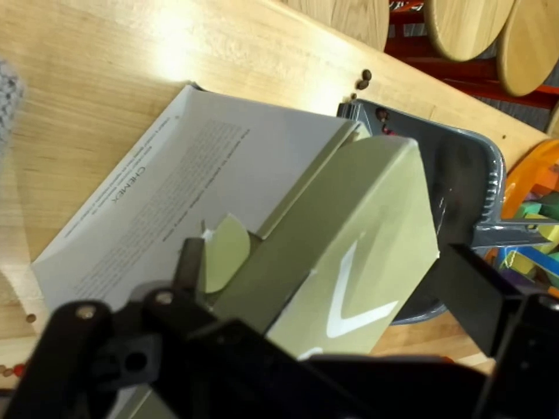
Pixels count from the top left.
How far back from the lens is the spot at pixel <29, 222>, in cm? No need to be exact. Close to 25 centimetres.
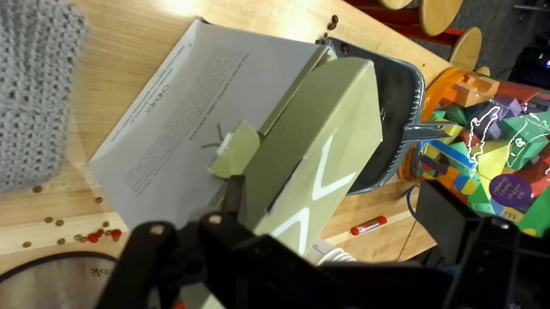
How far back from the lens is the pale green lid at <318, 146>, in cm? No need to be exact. Close to 17 centimetres.
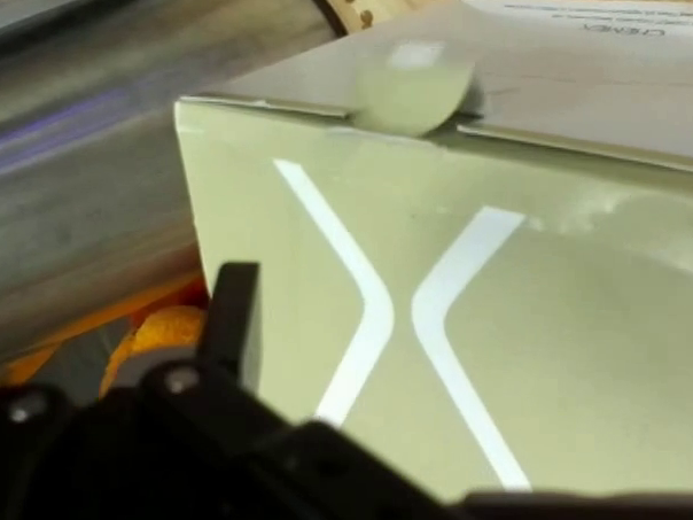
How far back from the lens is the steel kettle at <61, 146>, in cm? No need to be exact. Close to 31 centimetres.
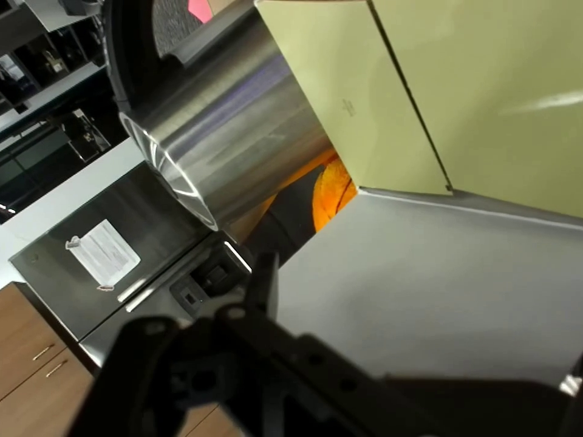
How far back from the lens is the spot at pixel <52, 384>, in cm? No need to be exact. Close to 233 centimetres.
